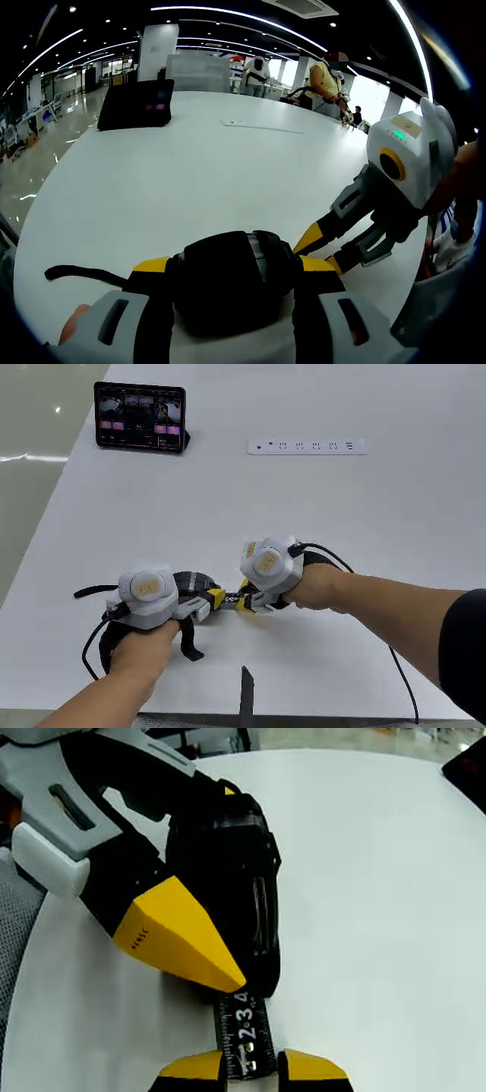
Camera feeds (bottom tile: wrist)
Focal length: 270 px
> is the short exposed blade at pixel column 243, row 1026 closer than 5.3cm to the camera
no
> Please identify which of point column 309, row 761 and point column 396, row 1008 is nearest the camera. Reply in plain English.
Point column 396, row 1008 is closer.
> For this image, determine the depth of point column 361, row 867. Reply in plain English.
Looks like 20.3cm.
> Compared with point column 377, row 737, is point column 389, row 964 farther from the camera?
no
> What distance is point column 171, row 990 from the camera at? Reply in plain English.
The depth is 16.0cm.
> depth from camera for point column 75, row 981
Reply in plain English.
Somewhere near 16.7cm.
> Based on this photo, what's the distance between point column 171, row 990 and the short exposed blade at pixel column 243, row 1026? Reply in plain English.
The distance is about 6.6cm.
